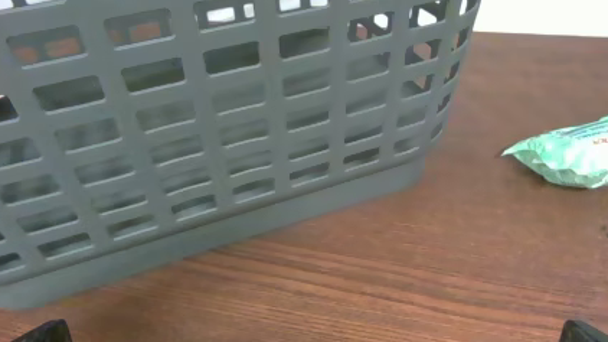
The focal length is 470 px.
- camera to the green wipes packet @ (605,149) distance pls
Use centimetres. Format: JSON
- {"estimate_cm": 32}
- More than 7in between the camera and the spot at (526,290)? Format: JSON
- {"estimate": true}
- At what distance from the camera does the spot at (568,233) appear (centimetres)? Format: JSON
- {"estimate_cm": 31}
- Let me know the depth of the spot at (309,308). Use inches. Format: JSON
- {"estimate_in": 11}
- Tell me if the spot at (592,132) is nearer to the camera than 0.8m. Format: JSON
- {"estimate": true}
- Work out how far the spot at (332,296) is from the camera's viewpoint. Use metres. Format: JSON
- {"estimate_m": 0.29}
